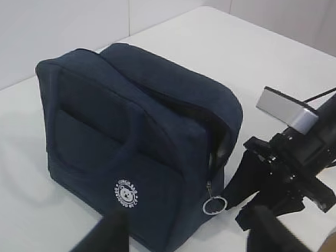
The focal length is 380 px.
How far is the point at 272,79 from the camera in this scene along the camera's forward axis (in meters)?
0.776

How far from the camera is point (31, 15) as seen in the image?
0.676 metres

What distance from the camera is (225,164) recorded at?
0.433 m

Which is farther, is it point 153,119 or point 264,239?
point 153,119

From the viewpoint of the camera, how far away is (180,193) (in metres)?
0.395

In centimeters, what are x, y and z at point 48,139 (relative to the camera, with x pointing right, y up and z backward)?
(-14.3, -1.6, -45.6)

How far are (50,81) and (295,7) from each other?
1277mm

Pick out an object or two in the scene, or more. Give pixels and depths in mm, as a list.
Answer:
- bag [128, 132]: 388 mm

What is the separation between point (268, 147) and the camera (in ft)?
1.370

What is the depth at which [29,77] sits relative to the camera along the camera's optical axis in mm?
735

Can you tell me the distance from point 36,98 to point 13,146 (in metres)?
0.125

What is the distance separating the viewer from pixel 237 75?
30.68 inches

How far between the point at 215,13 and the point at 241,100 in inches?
15.76

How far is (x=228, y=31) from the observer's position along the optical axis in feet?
3.085

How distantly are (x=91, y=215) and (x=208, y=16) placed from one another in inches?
26.85

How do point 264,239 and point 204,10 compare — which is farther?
point 204,10

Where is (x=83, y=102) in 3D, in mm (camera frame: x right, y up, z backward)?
(-91, 25, -413)

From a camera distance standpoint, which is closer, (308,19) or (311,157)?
(311,157)
